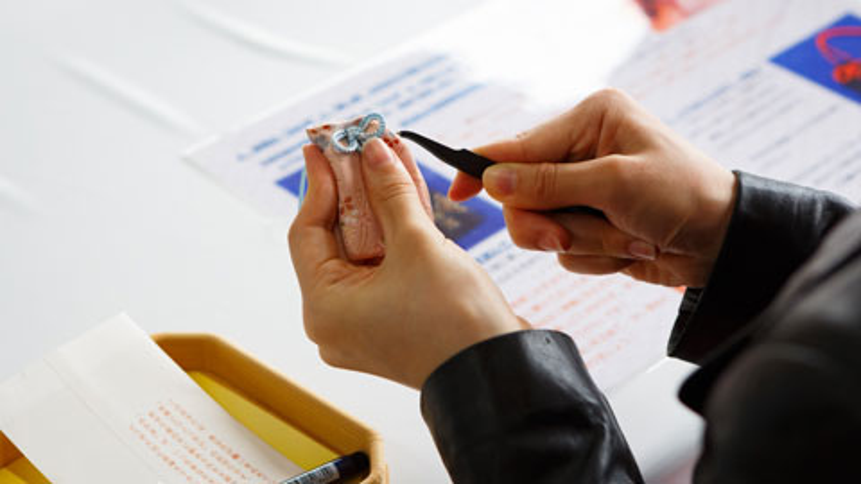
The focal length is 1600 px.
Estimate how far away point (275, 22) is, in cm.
105.3
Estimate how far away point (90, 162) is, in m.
0.92
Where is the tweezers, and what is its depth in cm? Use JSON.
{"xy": [478, 165], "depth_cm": 75.2}
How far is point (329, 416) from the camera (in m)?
0.71
